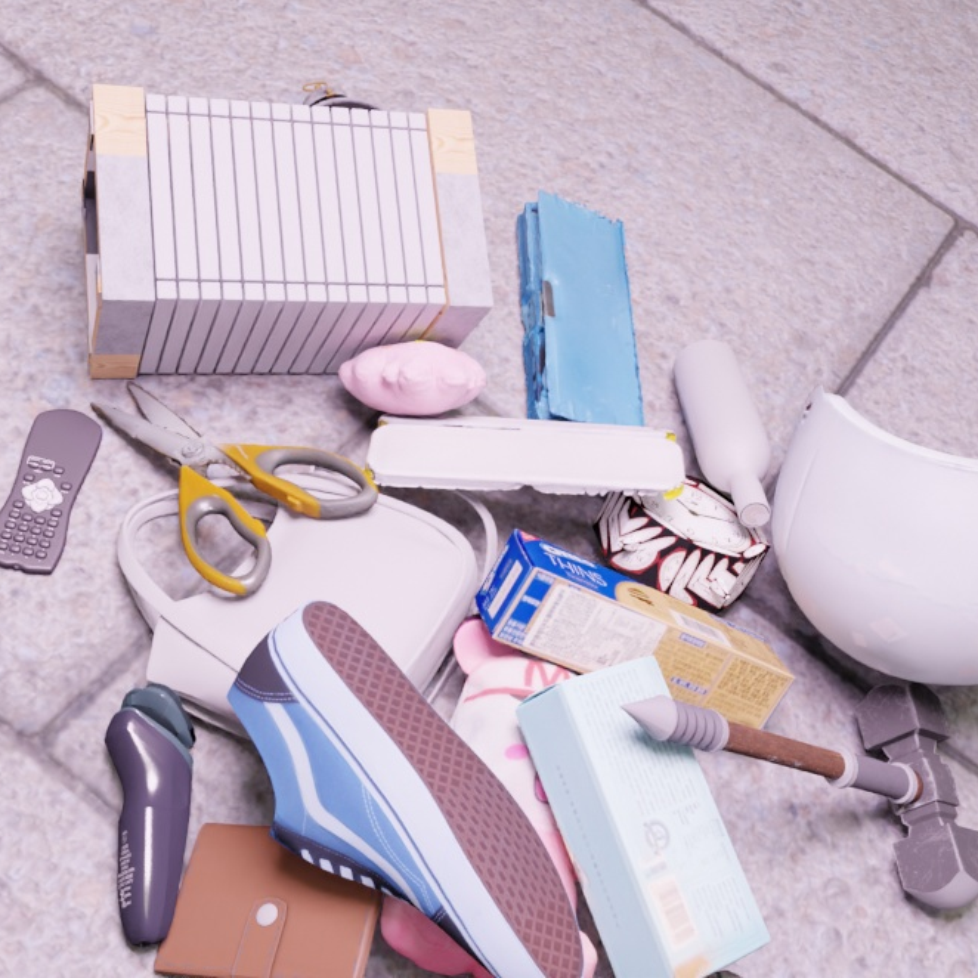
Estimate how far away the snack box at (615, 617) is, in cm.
86.0
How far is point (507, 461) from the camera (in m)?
0.900
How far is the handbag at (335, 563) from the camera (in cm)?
86.0
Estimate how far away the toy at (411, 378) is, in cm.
92.1
